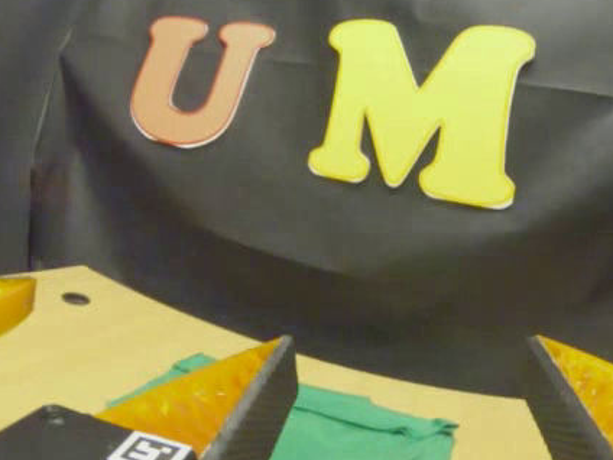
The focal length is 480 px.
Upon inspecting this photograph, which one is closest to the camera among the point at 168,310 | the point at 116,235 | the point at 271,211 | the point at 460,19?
the point at 460,19

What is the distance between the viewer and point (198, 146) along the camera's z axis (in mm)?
862

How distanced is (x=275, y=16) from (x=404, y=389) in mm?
800

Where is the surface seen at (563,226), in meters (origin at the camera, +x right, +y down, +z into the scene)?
(0.358, 0.006, 0.583)

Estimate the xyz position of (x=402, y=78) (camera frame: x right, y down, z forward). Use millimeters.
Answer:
(150, -273, 691)

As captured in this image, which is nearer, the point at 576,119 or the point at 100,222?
the point at 576,119

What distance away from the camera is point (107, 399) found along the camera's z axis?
0.544 metres

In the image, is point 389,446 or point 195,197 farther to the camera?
point 195,197

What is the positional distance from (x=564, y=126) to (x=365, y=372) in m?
0.573

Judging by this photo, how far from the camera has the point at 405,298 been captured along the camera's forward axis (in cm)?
72.6

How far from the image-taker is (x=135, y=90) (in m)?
0.925

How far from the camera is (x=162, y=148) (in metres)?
0.892

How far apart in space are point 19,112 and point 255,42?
0.628 metres

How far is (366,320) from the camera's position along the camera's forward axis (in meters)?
0.769

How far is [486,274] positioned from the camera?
657 millimetres

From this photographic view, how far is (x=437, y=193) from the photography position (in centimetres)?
67.8

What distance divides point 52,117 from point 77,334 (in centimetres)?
62.5

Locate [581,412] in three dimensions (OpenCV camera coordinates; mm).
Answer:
(62, 56, 92)

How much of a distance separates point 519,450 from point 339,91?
27.38 inches

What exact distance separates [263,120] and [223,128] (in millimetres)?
86

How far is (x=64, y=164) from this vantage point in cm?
102.0

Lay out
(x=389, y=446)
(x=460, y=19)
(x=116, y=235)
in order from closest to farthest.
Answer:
(x=389, y=446), (x=460, y=19), (x=116, y=235)
